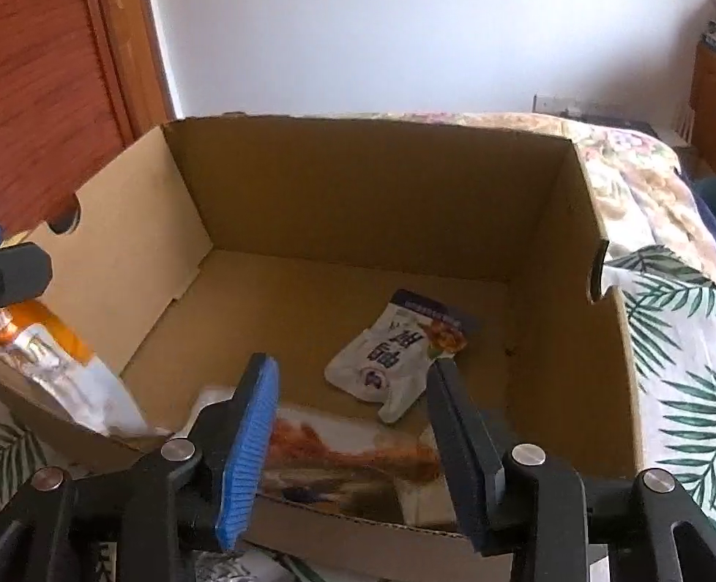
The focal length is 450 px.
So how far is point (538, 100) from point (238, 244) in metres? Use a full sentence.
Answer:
The direct distance between point (538, 100) and point (238, 244) works out to 1.837 m.
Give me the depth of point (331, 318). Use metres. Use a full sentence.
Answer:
The distance between the lens and point (331, 318) is 0.321 m.
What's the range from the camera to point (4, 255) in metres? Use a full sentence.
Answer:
The camera is separated from point (4, 255) by 0.108 m.
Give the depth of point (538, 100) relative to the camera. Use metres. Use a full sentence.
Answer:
From the viewpoint of this photo, point (538, 100) is 1.761 m away.
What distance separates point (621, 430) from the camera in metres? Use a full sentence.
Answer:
Along the camera's viewing axis, point (621, 430) is 0.119 m out.
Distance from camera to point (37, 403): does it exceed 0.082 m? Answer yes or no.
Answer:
yes
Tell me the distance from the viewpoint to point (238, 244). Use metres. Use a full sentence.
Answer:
Point (238, 244) appears at a camera distance of 0.379 m.
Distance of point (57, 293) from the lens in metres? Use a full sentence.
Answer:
Point (57, 293) lies at roughly 0.235 m from the camera.
